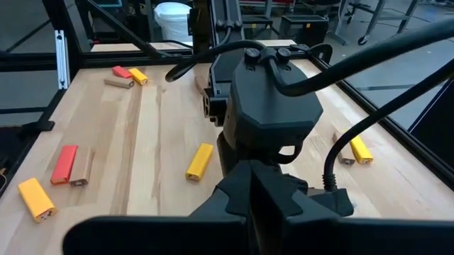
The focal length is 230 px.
A speaker who always confuses left and right asks for 'the right one' of the red block located at (64,166) and the yellow block located at (196,170) in this picture. Which do they actually want, the red block located at (64,166) or the yellow block located at (196,170)?
Answer:
The red block.
A robot computes the horizontal offset from the yellow block located at (196,170) to the red block located at (64,166) in image pixels, with x increasing rightward. Is that offset positive or negative?
Answer:
Negative.
